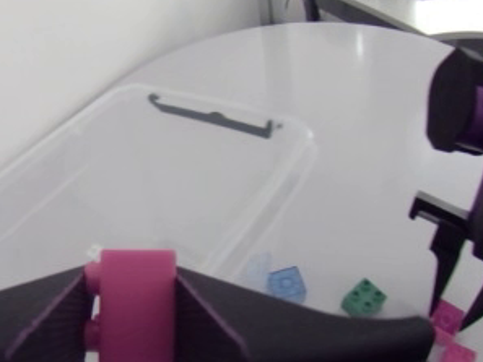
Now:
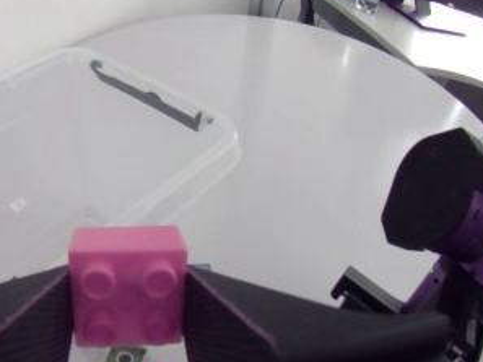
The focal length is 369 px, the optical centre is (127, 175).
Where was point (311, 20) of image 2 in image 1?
[317, 17]
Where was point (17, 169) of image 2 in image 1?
[93, 213]
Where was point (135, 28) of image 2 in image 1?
[159, 61]
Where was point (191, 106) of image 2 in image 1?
[258, 116]
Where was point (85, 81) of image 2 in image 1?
[145, 115]
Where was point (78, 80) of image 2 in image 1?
[138, 115]
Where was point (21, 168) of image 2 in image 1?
[97, 210]
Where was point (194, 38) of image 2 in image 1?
[218, 58]
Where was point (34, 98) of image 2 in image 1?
[99, 139]
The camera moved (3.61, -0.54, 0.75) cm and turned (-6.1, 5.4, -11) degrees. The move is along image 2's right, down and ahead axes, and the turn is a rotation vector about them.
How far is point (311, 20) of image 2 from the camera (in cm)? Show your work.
Match in image 1: (317, 17)
Lens distortion: too large to triangulate
Estimated depth ≈ 123.5 cm
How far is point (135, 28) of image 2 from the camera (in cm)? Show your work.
Match in image 1: (159, 61)
Lens distortion: too large to triangulate
Estimated depth ≈ 77.3 cm
